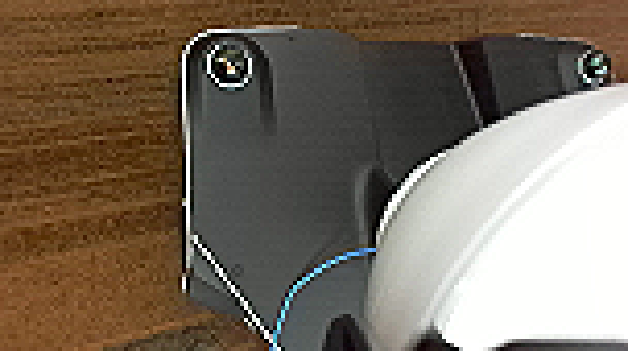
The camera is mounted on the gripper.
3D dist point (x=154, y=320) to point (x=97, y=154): 305 mm
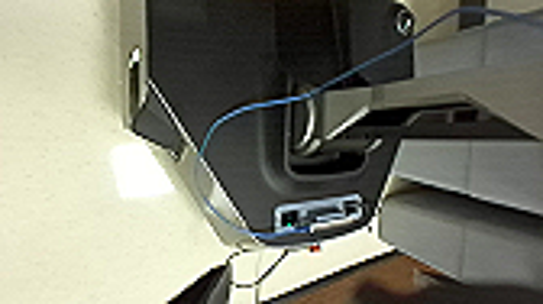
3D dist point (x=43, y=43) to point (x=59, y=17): 66 mm
